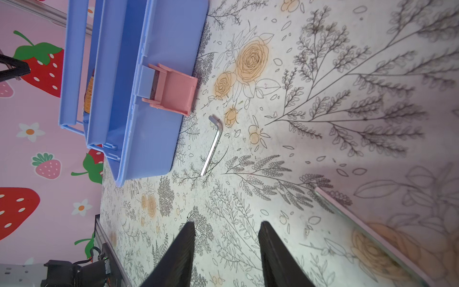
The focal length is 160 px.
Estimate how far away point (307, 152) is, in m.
0.12
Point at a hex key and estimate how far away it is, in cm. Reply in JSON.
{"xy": [213, 146], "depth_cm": 18.5}
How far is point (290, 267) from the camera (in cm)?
6.2
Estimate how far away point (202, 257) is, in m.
0.19
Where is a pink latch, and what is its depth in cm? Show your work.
Pixel: (171, 91)
Opposite edges: (164, 109), (174, 70)
Apparent size = √((174 − 164)² + (109 − 70)²) = 40 px
Physical size ≈ 4.8 cm
Distance = focal length × physical size ÷ apparent size = 160 × 4.8 ÷ 40 = 19.2 cm
